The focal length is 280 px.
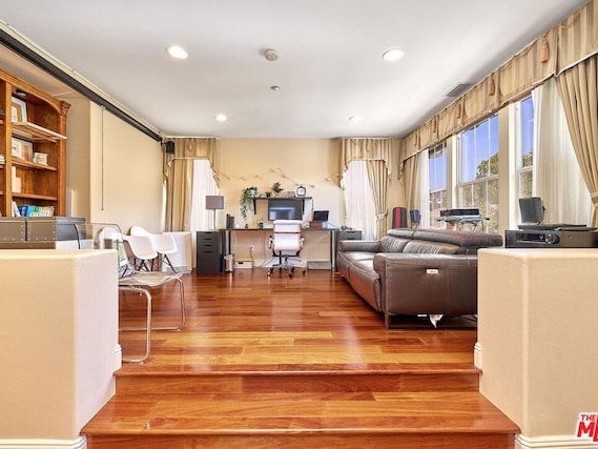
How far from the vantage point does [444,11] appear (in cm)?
213

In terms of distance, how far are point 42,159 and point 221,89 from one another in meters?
2.12

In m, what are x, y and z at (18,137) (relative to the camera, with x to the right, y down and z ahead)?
(-2.94, -0.91, 2.80)

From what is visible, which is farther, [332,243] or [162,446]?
[332,243]

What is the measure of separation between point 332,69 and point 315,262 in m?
3.41

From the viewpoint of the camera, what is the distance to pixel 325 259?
5434mm

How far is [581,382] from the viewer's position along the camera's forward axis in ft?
4.22

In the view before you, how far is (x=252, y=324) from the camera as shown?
2257mm

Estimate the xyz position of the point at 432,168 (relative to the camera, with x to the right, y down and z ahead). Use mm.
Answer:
(2230, -931, 4715)

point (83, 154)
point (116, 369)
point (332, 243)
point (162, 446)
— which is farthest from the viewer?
point (332, 243)

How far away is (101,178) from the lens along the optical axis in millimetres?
3433

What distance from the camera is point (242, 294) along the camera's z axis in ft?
10.7

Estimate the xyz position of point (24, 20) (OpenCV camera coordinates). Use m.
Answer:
(-2.19, -1.63, 2.14)

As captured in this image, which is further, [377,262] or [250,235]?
[250,235]

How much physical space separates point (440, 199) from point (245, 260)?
11.8ft

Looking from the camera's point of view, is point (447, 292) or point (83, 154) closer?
point (447, 292)

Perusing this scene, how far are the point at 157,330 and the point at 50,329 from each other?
3.13 ft

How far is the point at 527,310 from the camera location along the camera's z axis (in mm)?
1266

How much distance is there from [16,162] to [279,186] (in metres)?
3.57

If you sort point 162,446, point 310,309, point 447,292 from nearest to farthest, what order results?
1. point 162,446
2. point 447,292
3. point 310,309

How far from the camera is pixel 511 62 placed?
107 inches

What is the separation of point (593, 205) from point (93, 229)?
4.48m

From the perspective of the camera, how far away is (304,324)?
2.27 meters
